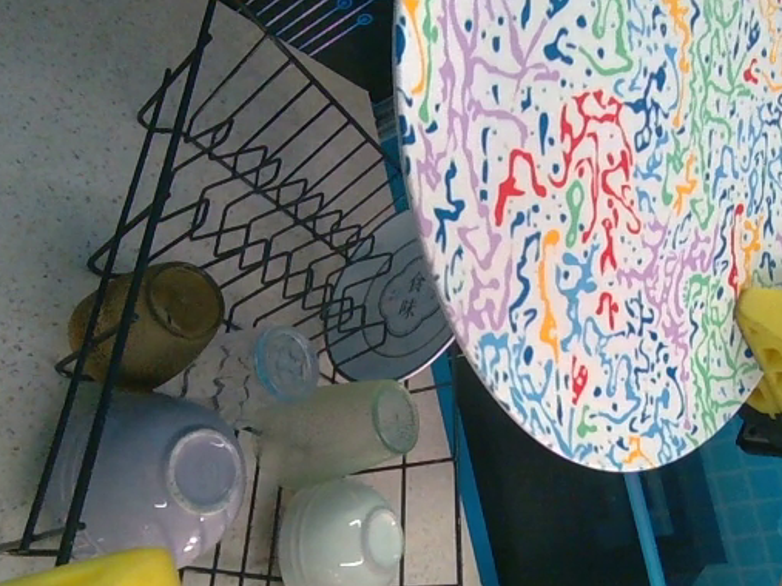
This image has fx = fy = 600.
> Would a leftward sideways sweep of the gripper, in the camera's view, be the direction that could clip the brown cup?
yes
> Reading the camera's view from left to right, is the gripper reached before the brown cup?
no
